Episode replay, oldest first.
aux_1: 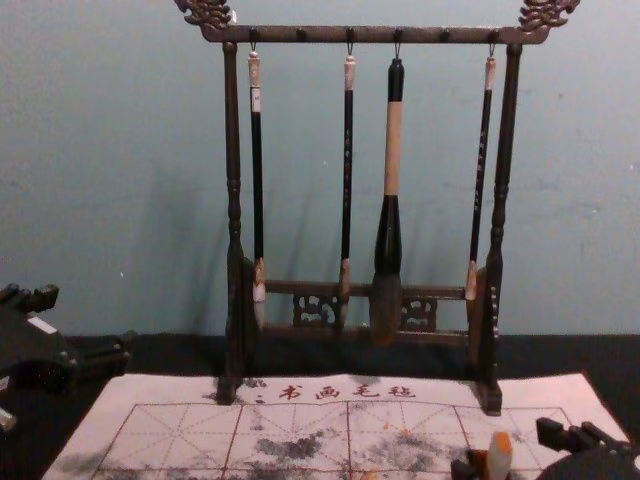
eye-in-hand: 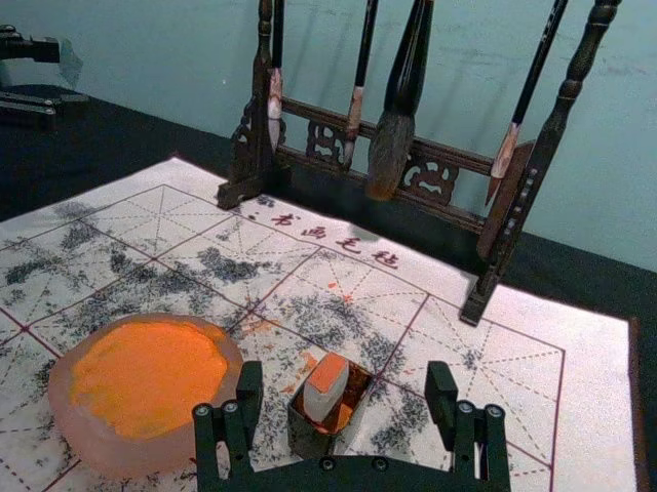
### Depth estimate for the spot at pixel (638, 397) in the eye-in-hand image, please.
~25.3 centimeters.

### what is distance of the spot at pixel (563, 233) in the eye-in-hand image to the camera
~41.0 centimeters.

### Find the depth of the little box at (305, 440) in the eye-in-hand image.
~18.7 centimeters.

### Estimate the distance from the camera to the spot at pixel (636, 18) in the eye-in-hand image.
~32.0 centimeters.

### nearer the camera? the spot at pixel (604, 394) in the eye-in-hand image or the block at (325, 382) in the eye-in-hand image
The block at (325, 382) in the eye-in-hand image.

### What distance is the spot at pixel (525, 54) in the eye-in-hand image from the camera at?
~36.4 centimeters.

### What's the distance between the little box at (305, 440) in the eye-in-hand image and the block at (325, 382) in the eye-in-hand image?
~5.2 centimeters.

